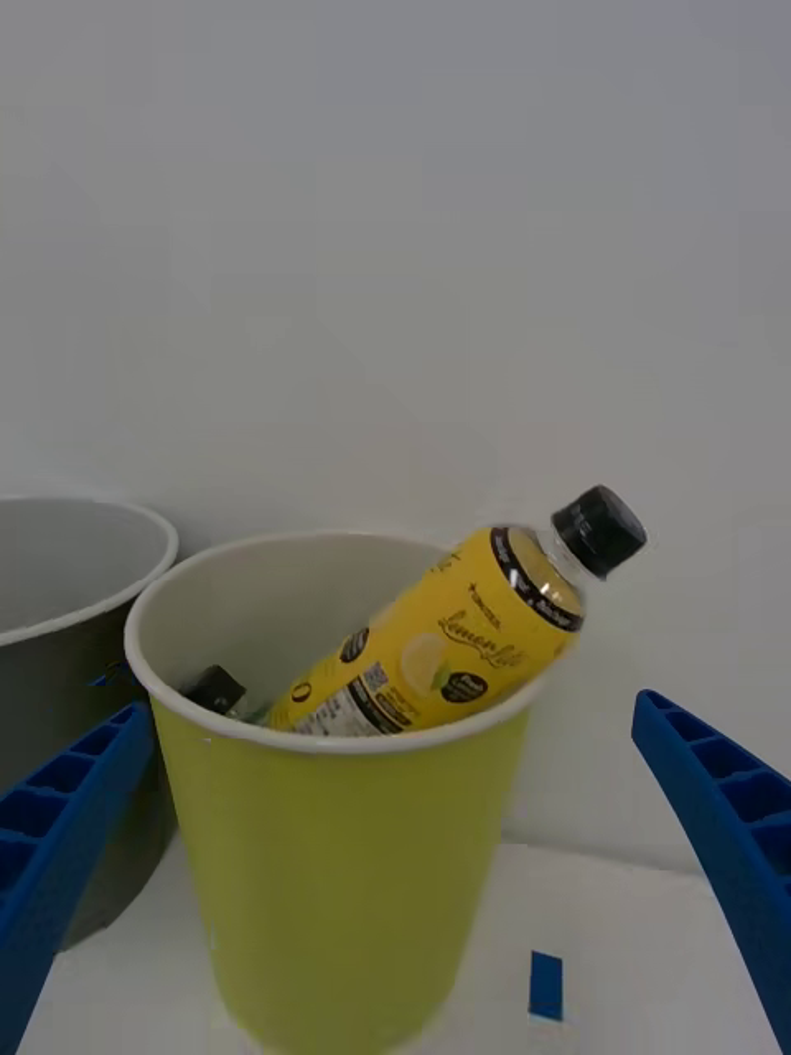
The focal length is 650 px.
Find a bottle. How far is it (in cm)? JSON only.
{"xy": [495, 614], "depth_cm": 24.7}
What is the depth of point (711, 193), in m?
0.311
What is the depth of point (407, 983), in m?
0.321
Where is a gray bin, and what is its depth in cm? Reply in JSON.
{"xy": [66, 587], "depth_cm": 44.1}
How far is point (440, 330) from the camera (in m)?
0.357
